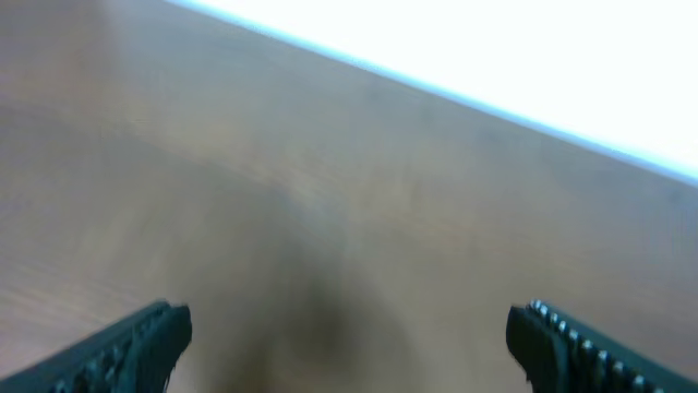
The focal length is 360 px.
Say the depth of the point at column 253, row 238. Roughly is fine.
about 32 cm
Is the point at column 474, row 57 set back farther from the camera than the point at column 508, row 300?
yes
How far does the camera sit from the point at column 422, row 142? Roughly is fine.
about 47 cm
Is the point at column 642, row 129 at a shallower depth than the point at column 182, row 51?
no
